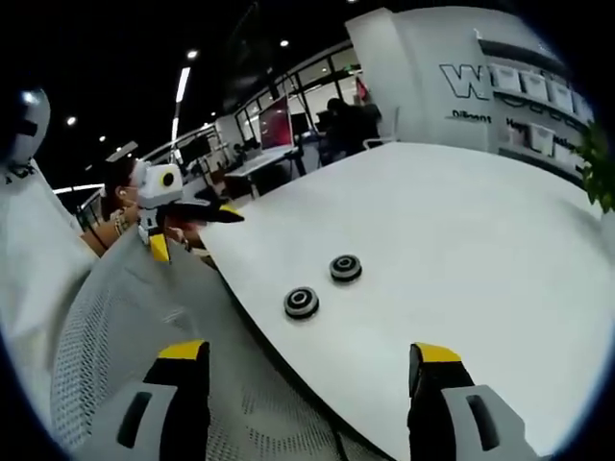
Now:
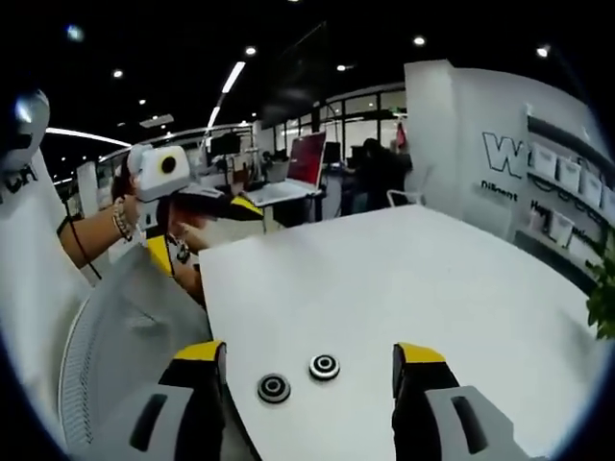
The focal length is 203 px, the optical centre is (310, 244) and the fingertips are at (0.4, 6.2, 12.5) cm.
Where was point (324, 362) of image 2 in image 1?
[343, 262]
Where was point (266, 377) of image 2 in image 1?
[291, 292]
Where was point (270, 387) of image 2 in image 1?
[296, 300]
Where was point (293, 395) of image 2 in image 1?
[320, 306]
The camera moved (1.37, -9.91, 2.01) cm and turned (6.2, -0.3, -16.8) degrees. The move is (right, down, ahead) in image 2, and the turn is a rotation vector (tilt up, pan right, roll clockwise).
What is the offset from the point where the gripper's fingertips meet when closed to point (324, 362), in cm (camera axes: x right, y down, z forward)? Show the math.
In image 1: (343, 262)
Lens distortion: too large to triangulate
Depth by eye ≈ 24.9 cm
Right of the camera ≈ 2.0 cm
Down from the camera ≈ 16.5 cm
From the fingertips = (right, down, depth) − fingertips = (2.0, 16.5, 24.9) − (0.4, 6.2, 12.5) = (1.6, 10.3, 12.4) cm
Between the fingers? no
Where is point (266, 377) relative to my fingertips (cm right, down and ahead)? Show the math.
In image 1: (291, 292)
Lens distortion: too large to triangulate
Depth by eye ≈ 22.4 cm
Right of the camera ≈ -5.8 cm
Down from the camera ≈ 17.8 cm
From the fingertips = (right, down, depth) − fingertips = (-5.8, 17.8, 22.4) − (0.4, 6.2, 12.5) = (-6.2, 11.6, 9.9) cm
Between the fingers? no
